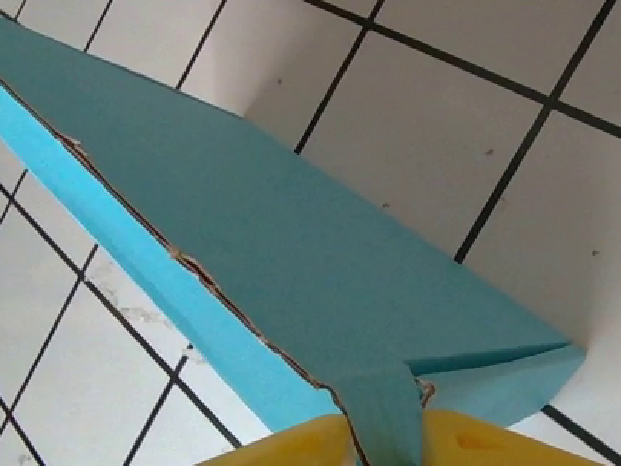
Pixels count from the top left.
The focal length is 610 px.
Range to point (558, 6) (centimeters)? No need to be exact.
23 centimeters
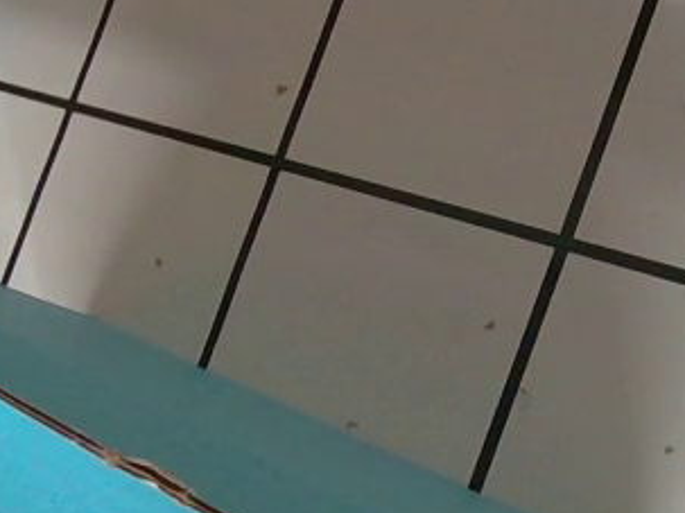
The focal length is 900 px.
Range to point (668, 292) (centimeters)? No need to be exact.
23 centimeters
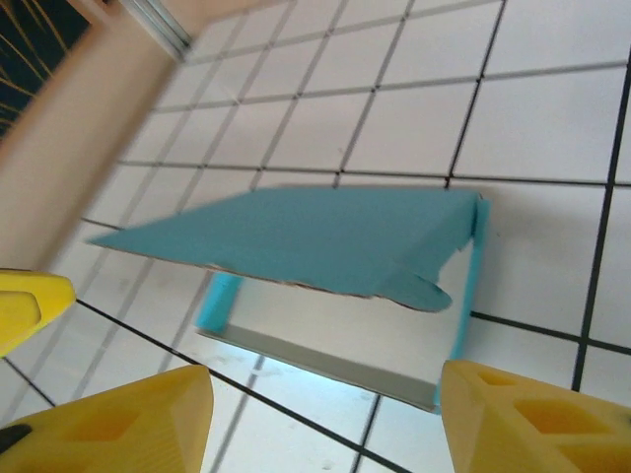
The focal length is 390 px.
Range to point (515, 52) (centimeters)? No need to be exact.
32 centimeters
